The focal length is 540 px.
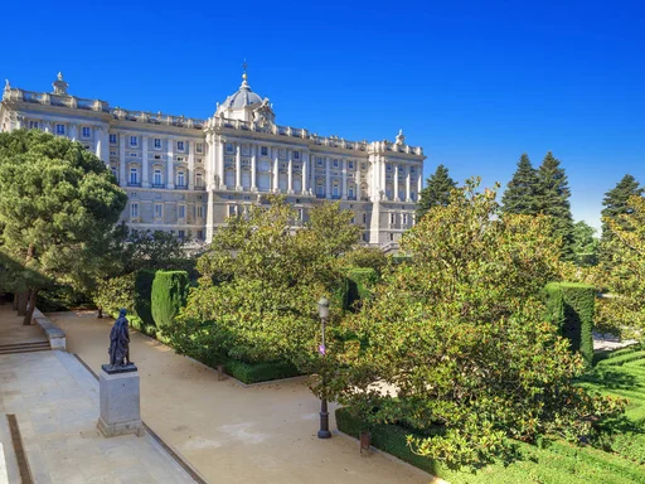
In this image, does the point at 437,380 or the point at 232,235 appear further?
the point at 232,235

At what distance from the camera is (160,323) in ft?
85.3

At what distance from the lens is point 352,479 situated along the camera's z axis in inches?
426

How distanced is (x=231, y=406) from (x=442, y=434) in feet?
22.0

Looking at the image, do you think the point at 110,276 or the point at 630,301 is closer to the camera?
the point at 630,301

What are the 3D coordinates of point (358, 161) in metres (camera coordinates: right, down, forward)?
(5.04, -11.20, 74.82)

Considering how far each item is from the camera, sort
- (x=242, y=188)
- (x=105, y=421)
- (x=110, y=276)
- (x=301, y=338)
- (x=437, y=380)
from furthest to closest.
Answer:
(x=242, y=188)
(x=110, y=276)
(x=301, y=338)
(x=105, y=421)
(x=437, y=380)

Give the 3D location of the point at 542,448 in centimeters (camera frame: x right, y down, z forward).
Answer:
(454, 425, 1091)

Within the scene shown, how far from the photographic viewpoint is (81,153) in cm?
2834

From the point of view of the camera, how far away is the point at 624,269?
2039 cm

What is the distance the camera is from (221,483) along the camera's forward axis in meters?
10.7

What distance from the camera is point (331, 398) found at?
1222 cm

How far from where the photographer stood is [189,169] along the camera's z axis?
61.5 meters

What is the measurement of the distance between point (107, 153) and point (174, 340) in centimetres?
3999

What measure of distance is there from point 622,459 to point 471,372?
131 inches

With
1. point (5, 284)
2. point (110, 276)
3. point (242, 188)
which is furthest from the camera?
point (242, 188)

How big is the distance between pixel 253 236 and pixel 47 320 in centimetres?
1320

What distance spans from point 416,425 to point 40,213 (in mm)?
20177

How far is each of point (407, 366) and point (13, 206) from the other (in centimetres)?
1980

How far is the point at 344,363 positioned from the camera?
13.2m

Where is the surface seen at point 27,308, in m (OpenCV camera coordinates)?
(-15.26, 3.42, 28.12)

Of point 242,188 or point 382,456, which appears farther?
point 242,188

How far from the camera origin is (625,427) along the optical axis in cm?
1203
